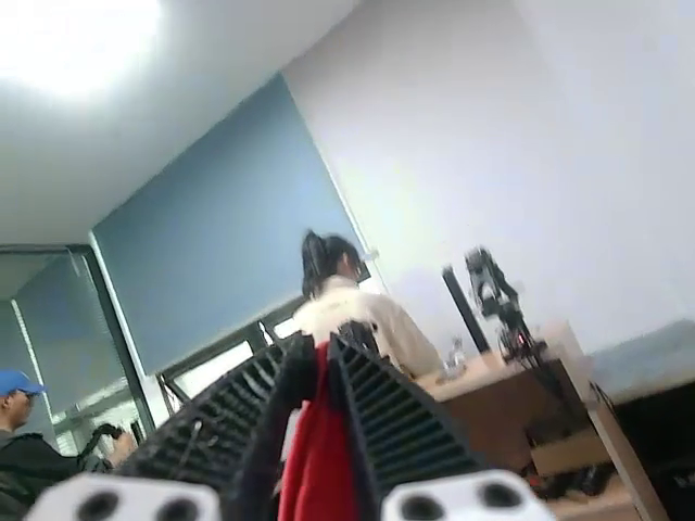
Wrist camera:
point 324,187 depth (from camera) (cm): 235
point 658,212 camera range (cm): 168
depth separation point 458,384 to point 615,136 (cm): 52
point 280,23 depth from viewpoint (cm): 214
